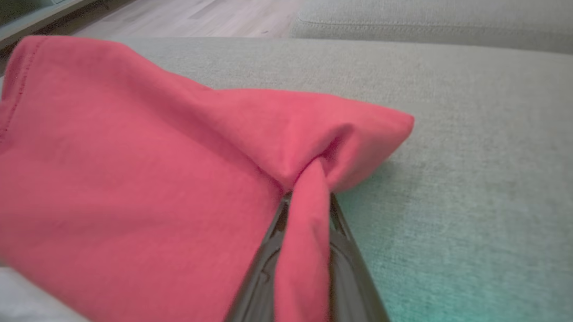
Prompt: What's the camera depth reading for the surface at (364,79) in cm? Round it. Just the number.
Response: 19

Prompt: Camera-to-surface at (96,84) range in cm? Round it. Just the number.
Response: 14

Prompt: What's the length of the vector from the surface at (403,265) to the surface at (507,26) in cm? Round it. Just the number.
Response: 40

